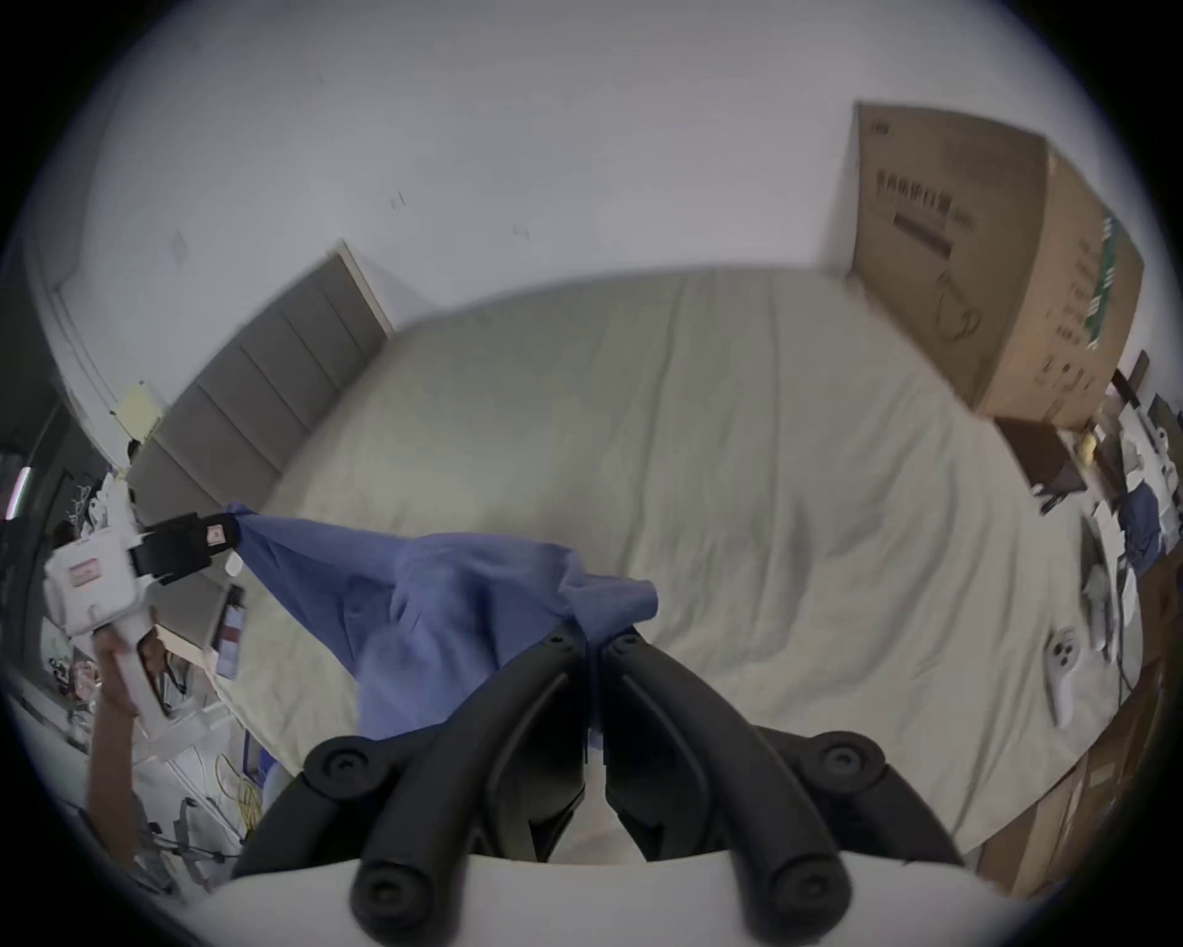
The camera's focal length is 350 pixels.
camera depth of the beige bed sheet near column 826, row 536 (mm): 319
